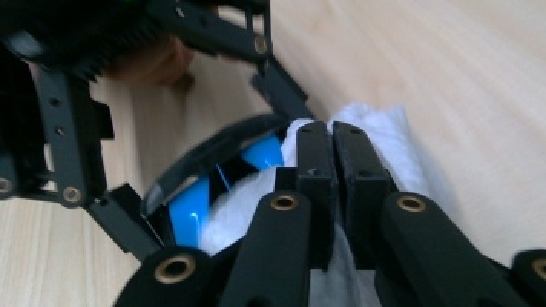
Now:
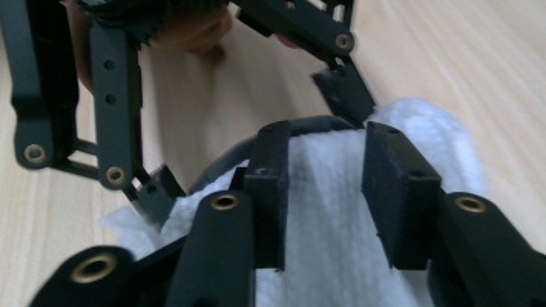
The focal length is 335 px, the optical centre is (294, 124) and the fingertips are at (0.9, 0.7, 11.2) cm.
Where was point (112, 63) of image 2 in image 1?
[58, 101]
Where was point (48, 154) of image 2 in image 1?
[13, 184]
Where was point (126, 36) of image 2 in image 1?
[66, 76]
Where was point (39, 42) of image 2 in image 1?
out of view
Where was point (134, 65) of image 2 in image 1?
[86, 101]
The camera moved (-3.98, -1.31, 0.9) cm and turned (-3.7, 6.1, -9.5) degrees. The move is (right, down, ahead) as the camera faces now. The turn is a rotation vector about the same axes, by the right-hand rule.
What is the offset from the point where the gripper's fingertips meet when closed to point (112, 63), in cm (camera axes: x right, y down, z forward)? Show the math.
Same point in image 1: (58, 101)
Lens distortion: small
Corrected for the turn = (58, 101) rotated by (3.7, -6.1, 9.5) degrees = (7, 31)
Shift in x = 7 - 112 = -105 px
Pixels from centre = 7 - 294 = -287 px
Depth = (focal length · move right - pixels from centre · move ahead) / shift = (335 · (-3.98) - (-287) · 0.9) / (-105) = (-1333.3 - (-258.3)) / (-105) = -1075 / (-105) = 10.2 cm
Right of the camera = (x - centre x) · depth / focal length = (112 - 294) · 10.2 / 335 = -5.5 cm
Down from the camera = (y - centre y) · depth / focal length = (63 - 124) · 10.2 / 335 = -1.9 cm
Offset = (right, down, depth) - fingertips = (-5.5, -1.9, 10.2) - (0.9, 0.7, 11.2) = (-6.4, -2.6, -1.0) cm
If I closed now, would that point be between the fingertips? no
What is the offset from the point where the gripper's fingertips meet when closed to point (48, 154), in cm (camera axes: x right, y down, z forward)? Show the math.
Same point in image 1: (13, 184)
Lens distortion: small
Corrected for the turn = (13, 184) rotated by (3.7, -6.1, 9.5) degrees = (-57, 112)
Shift in x = -57 - 48 = -105 px
Pixels from centre = -57 - 294 = -351 px
Depth = (focal length · move right - pixels from centre · move ahead) / shift = (335 · (-3.98) - (-351) · 0.9) / (-105) = (-1333.3 - (-315.9)) / (-105) = -1017.4 / (-105) = 9.7 cm
Right of the camera = (x - centre x) · depth / focal length = (48 - 294) · 9.7 / 335 = -7.1 cm
Down from the camera = (y - centre y) · depth / focal length = (154 - 124) · 9.7 / 335 = 0.9 cm
Offset = (right, down, depth) - fingertips = (-7.1, 0.9, 9.7) - (0.9, 0.7, 11.2) = (-8.0, 0.2, -1.5) cm
If I closed now, would that point be between the fingertips? no
